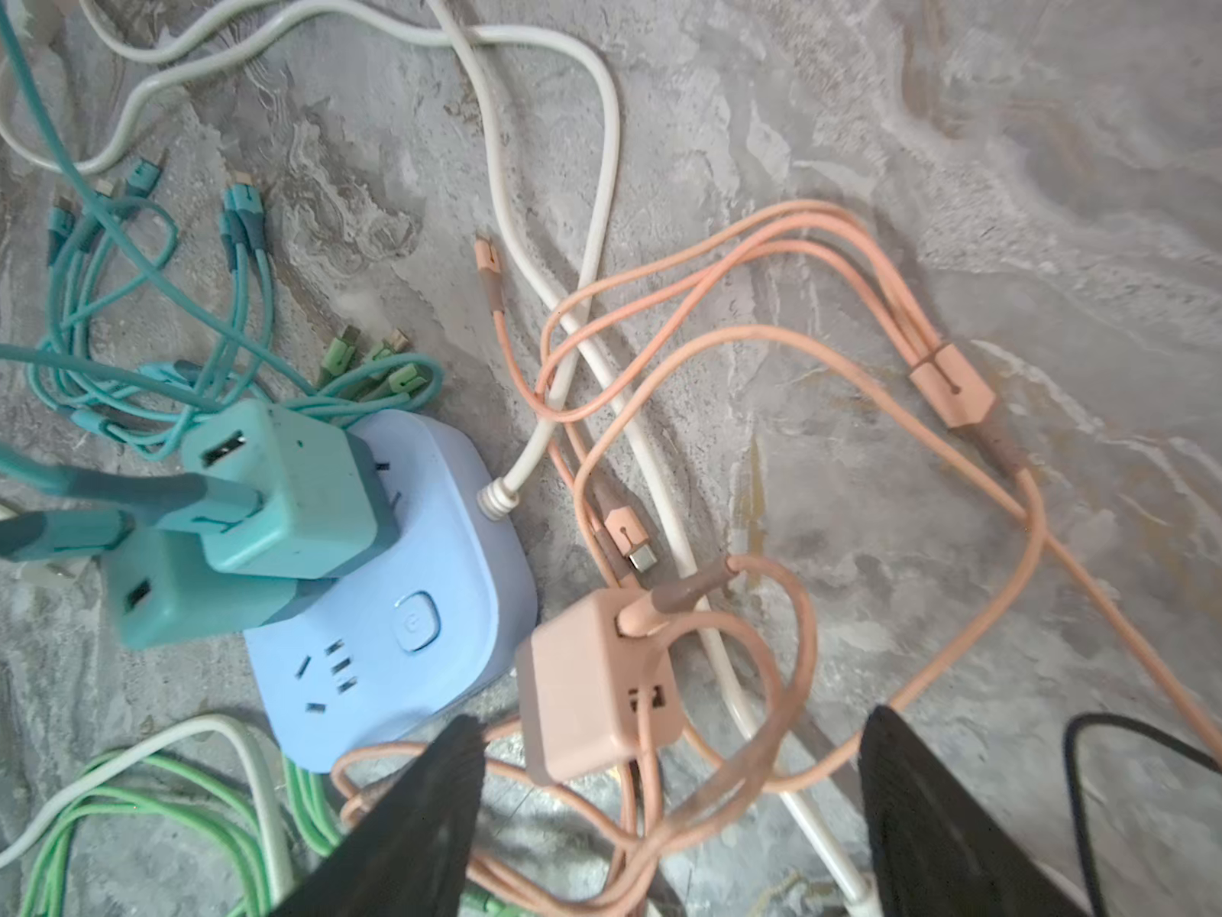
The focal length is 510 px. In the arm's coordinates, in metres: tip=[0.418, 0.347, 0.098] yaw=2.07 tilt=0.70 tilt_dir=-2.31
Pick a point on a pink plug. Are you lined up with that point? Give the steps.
Pink plug: at (589, 690)
Going straight down, the gripper lands at: (717, 658)
Offset right in the picture ≈ -0.026 m
Offset up in the picture ≈ 0.000 m
Picture right, in the arm's axes = (cos(yaw), sin(yaw)) = (cos(2.07), sin(2.07)) = (-0.479, 0.878)
Picture up, in the arm's axes = (-sin(yaw), cos(yaw)) = (-0.878, -0.479)
Move = offset right * picture right + offset up * picture up = -0.026 * (-0.479, 0.878) + 0.000 * (-0.878, -0.479) = (0.012, -0.023) m
Target = tip + move = (0.418, 0.347) + (0.012, -0.023) = (0.430, 0.324) m
Length of the move = sqrt(0.012^2 + (-0.023)^2) = 0.026 m
Lined up (within 0.02 m)? 0.026 >= 0.02, so no
